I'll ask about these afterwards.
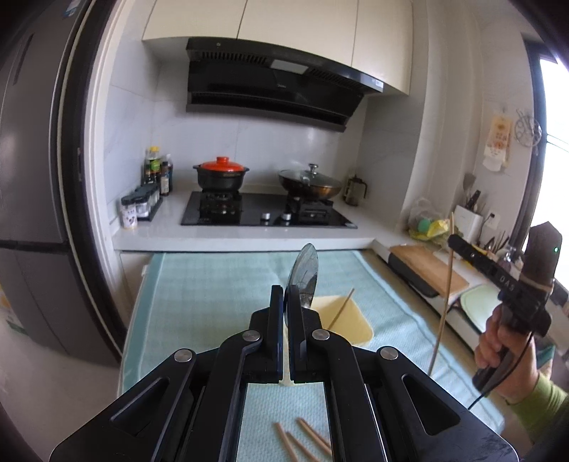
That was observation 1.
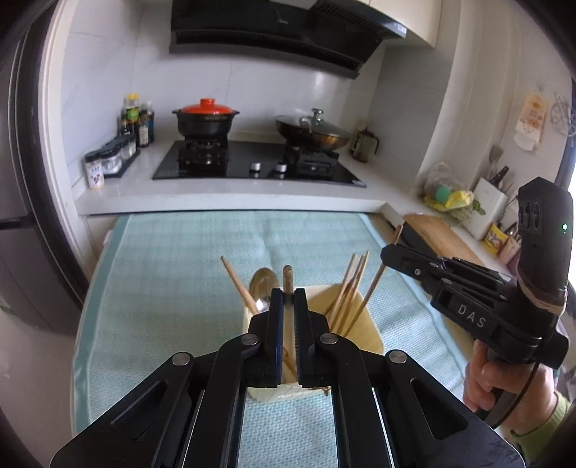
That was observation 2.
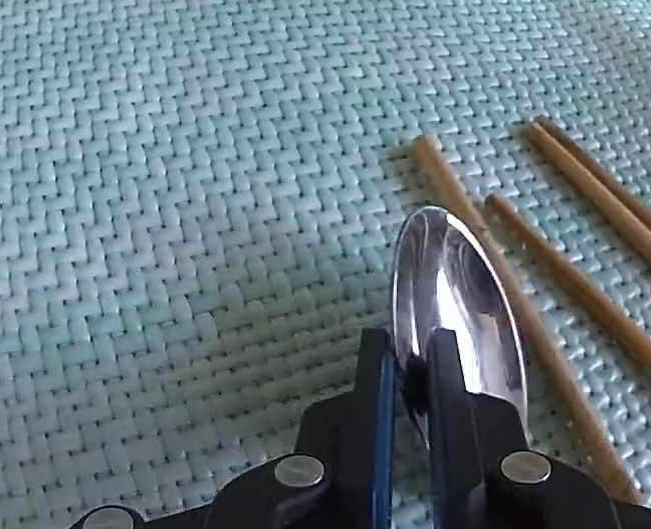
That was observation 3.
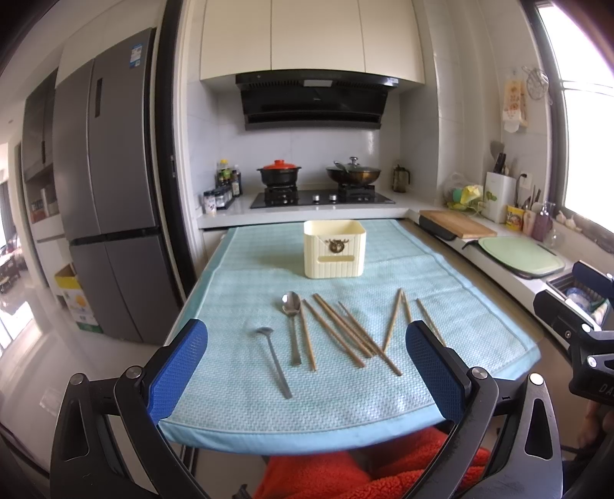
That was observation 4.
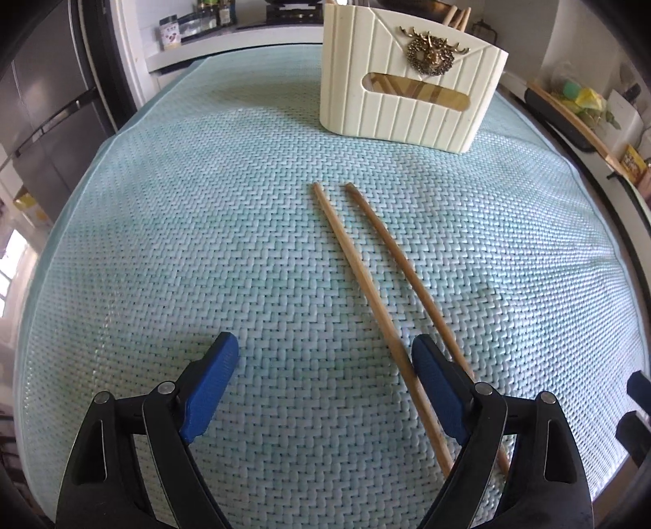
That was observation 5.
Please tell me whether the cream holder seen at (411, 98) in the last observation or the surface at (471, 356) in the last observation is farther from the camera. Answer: the cream holder seen at (411, 98) in the last observation
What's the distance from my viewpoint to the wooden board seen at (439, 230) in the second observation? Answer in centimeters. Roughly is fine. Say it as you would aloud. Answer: sixty-two centimetres
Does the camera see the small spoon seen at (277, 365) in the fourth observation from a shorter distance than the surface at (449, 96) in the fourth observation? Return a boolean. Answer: true
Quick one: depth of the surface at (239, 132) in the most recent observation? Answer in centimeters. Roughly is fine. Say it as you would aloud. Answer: twenty-one centimetres
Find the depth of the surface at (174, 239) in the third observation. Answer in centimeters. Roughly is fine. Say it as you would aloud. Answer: fourteen centimetres
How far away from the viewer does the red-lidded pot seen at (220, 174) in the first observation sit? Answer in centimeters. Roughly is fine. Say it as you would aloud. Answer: eighty-three centimetres
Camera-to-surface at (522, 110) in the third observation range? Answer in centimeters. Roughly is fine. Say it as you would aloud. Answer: eighteen centimetres
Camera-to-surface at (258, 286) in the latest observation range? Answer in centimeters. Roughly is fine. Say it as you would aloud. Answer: thirteen centimetres
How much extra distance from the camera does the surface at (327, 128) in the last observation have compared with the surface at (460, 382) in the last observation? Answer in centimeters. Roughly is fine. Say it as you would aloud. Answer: thirteen centimetres
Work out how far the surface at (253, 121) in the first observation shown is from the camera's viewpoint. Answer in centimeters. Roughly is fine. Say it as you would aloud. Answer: one hundred seven centimetres
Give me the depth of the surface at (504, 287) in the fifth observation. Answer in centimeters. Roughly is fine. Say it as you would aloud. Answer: fourteen centimetres
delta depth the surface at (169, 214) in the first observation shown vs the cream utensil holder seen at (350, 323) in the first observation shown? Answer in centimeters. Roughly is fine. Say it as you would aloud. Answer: forty-one centimetres
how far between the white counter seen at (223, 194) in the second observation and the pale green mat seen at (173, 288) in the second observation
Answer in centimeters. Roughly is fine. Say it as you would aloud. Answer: twenty-nine centimetres
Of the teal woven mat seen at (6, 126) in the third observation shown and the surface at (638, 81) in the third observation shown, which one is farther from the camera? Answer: the surface at (638, 81) in the third observation shown
